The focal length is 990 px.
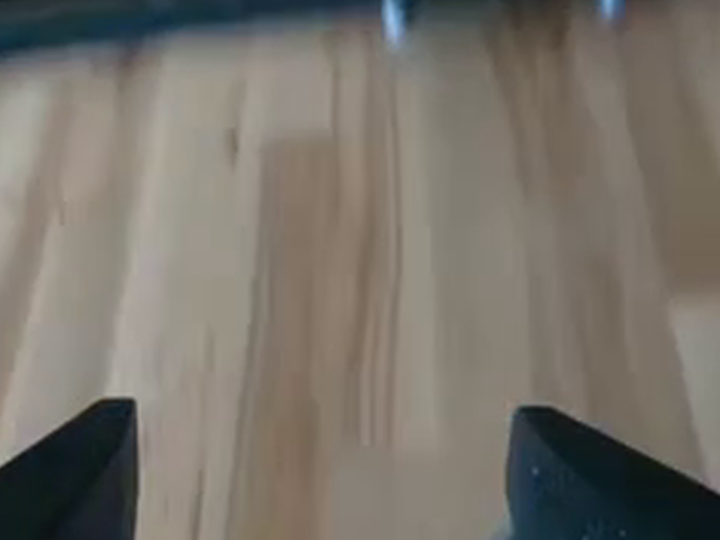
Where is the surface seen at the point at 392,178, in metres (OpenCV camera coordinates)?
(0.013, -0.041, 0.450)

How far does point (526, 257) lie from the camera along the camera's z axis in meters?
0.413

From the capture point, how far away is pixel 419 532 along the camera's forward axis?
343 millimetres

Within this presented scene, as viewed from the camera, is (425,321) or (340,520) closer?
(340,520)

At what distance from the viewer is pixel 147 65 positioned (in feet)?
1.731

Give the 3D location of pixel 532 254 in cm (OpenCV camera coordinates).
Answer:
(6.8, -0.6, 41.4)

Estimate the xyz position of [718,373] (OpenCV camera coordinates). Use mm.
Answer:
(126, 37, 369)

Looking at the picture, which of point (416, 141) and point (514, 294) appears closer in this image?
point (514, 294)

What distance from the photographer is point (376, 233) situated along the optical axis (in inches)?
16.98

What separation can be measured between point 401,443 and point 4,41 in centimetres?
34.2

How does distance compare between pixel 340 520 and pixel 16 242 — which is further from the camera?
pixel 16 242

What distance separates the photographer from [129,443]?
96 mm

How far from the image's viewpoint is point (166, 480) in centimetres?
36.7

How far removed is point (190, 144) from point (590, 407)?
23.1 cm

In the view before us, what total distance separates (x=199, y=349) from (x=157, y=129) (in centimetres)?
14.2

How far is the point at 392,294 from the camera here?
0.410 m

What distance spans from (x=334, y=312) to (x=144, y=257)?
0.095m

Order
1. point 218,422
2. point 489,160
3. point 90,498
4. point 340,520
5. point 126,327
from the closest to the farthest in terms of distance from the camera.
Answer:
point 90,498 < point 340,520 < point 218,422 < point 126,327 < point 489,160

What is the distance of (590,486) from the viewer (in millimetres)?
88

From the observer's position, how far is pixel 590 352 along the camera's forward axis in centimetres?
38.1

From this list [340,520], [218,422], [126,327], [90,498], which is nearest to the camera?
[90,498]

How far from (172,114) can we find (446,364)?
207 millimetres

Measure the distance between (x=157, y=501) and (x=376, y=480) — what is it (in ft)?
0.269
